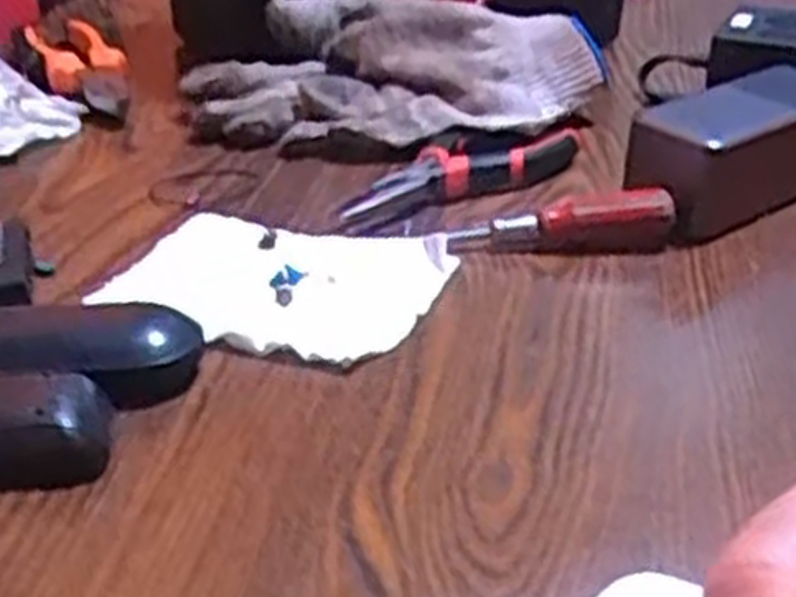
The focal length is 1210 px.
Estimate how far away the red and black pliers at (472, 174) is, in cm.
60.0
